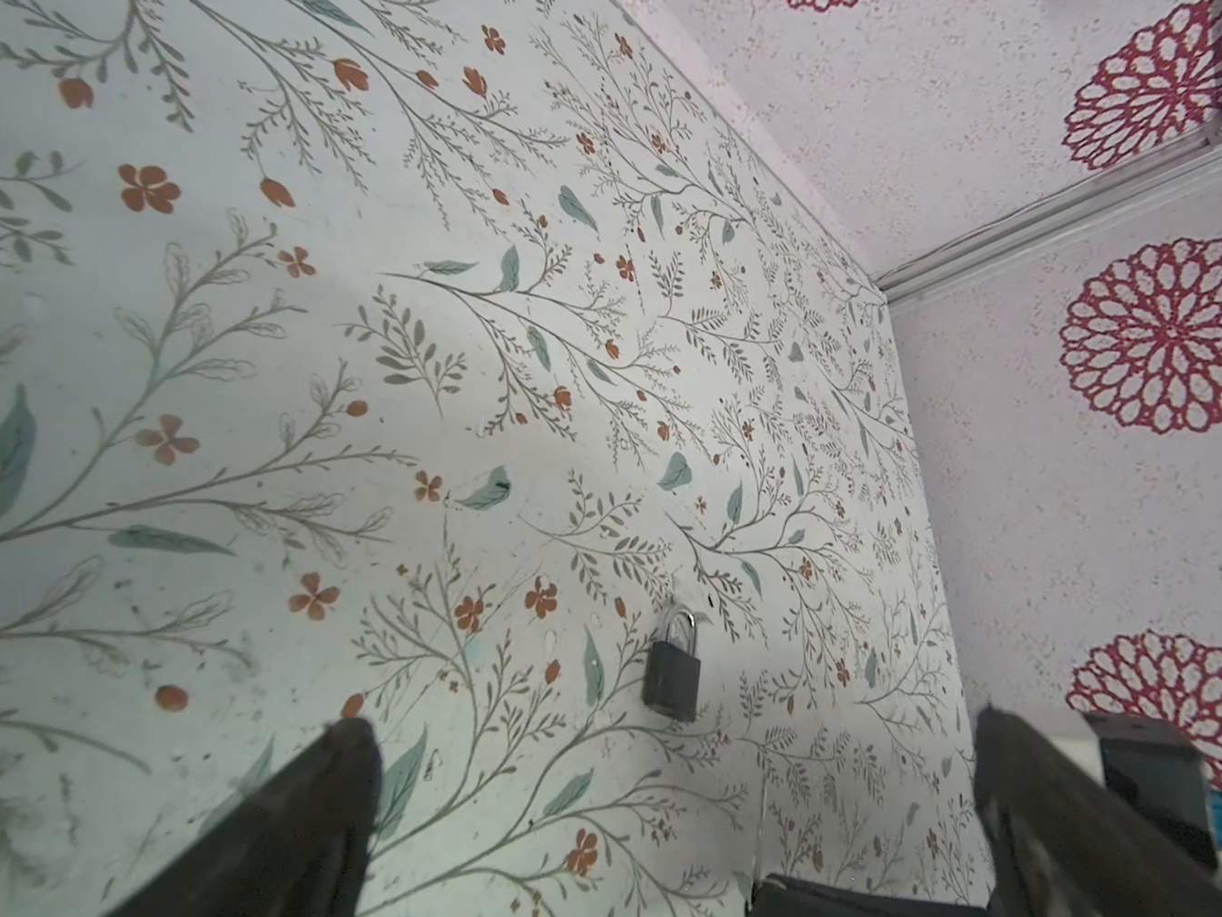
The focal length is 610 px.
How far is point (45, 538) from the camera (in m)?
0.16
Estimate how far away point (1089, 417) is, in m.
0.68
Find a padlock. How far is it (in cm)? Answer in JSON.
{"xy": [673, 667], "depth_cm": 30.7}
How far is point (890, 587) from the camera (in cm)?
56.6
